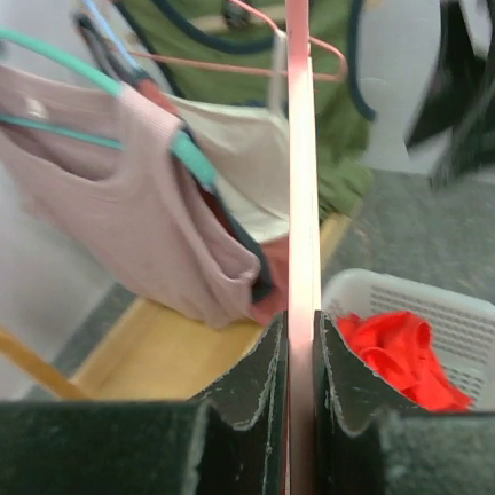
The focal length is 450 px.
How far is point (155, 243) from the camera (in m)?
0.465
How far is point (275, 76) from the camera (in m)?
0.519
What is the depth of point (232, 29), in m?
0.580
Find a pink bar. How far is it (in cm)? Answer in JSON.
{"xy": [305, 284], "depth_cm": 12.9}
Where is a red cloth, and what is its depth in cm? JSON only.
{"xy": [394, 342], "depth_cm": 53.7}
